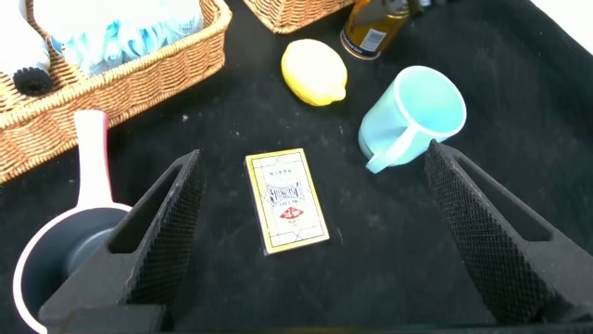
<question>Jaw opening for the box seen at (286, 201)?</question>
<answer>approx. 2.4 inches</answer>
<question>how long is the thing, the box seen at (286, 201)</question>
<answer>approx. 3.8 inches</answer>
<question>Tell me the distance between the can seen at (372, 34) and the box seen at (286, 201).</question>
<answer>approx. 9.9 inches</answer>
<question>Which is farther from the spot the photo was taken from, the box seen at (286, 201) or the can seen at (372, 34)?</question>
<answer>the can</answer>
